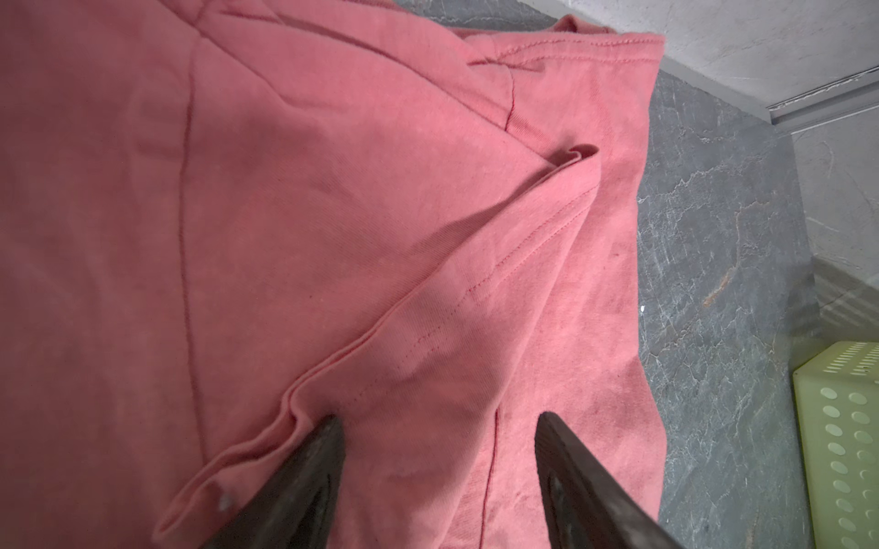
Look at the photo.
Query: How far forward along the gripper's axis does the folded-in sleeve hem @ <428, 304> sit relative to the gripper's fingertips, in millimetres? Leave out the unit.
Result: 30
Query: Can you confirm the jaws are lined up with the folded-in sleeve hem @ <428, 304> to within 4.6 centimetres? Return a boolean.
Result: true
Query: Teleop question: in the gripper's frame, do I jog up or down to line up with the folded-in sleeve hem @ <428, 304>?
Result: up
